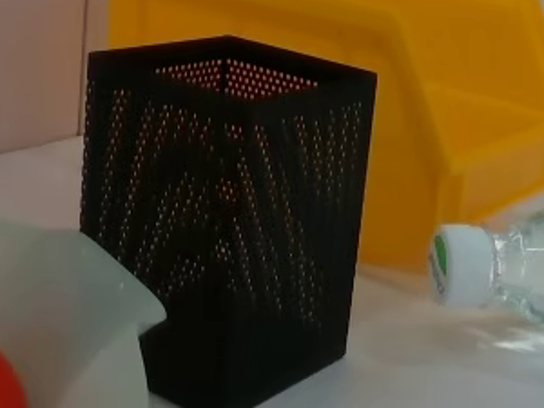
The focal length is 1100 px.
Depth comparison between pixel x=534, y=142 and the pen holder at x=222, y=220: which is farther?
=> pixel x=534, y=142
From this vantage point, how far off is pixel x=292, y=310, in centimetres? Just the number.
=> 38.6
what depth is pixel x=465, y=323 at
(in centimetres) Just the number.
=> 46.2
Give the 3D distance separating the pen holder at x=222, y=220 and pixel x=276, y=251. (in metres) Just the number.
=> 0.026
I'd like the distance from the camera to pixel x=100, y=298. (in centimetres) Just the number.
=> 34.8
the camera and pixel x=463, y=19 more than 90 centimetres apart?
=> no
